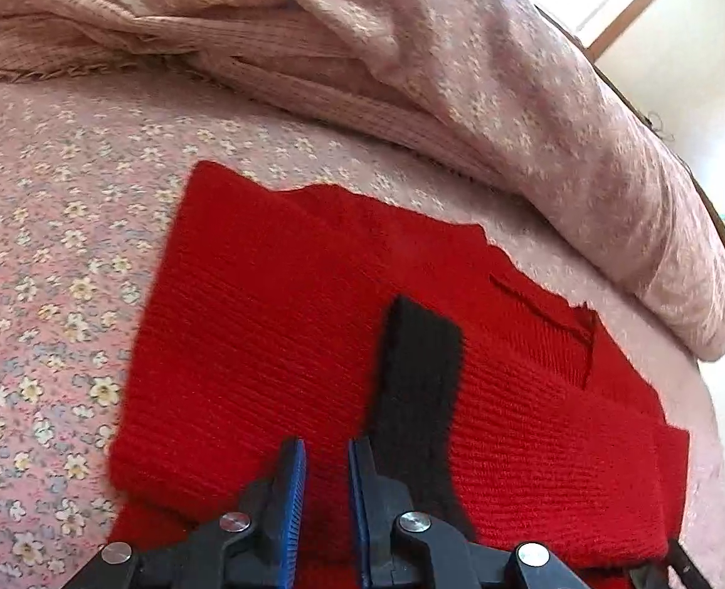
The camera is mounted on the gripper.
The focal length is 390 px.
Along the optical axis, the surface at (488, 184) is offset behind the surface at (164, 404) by 0.185 m.
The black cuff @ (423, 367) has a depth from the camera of 0.154 m.
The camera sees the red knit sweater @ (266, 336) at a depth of 0.137 m.
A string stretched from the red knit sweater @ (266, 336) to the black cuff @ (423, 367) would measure 0.064 m.
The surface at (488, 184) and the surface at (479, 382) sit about 0.195 m from each other.
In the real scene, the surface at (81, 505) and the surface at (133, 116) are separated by 0.202 m, point to point.
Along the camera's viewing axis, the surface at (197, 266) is 0.138 m out.
